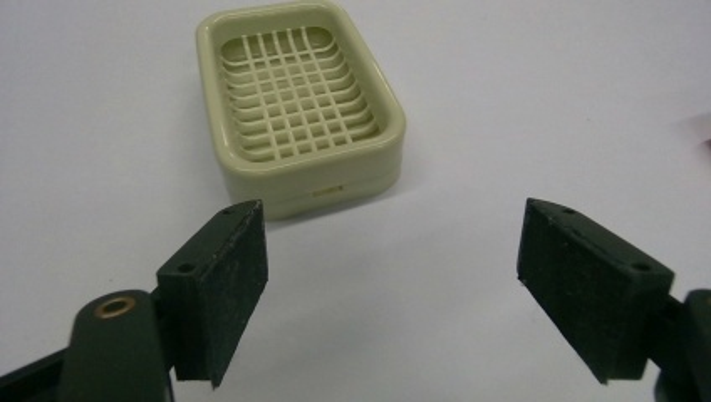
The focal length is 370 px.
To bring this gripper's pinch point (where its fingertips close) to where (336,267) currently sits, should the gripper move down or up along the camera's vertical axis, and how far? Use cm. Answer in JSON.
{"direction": "down", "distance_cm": 2.1}

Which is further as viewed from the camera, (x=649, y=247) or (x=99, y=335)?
(x=649, y=247)

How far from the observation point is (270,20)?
21.0 centimetres

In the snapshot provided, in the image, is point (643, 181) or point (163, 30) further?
point (163, 30)

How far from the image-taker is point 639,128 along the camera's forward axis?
213mm

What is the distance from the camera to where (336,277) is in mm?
156

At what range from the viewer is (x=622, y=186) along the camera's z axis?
18.9 centimetres

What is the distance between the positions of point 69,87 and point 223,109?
0.391 feet

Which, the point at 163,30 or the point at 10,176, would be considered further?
the point at 163,30

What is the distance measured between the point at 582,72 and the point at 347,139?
17.4 centimetres

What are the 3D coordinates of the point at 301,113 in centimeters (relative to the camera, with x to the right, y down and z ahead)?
(-2.8, -4.5, 18.6)

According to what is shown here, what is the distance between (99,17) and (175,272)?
0.892 feet

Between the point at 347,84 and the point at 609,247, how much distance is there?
6.22 inches

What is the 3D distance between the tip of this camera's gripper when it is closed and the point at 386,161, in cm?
5.6

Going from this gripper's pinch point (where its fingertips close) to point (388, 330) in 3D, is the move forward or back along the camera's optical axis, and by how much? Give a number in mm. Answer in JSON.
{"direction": "forward", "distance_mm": 32}

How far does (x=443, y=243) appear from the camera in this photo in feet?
0.548

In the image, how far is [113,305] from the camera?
66 millimetres

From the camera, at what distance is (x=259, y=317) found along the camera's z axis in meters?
0.146

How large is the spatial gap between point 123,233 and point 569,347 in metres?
0.196

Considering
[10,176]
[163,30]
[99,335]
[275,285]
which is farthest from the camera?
[163,30]

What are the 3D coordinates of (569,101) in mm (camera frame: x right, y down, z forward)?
(132, -62, 223)

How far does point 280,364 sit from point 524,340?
0.315ft

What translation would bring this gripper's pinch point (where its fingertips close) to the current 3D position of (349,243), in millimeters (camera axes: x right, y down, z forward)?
(-12, 12, 51)

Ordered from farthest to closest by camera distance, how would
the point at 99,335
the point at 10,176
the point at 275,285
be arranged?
the point at 10,176
the point at 275,285
the point at 99,335

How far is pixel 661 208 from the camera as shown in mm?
183

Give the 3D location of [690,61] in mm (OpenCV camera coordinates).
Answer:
(231, -97, 250)

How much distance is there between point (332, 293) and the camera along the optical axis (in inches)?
5.99
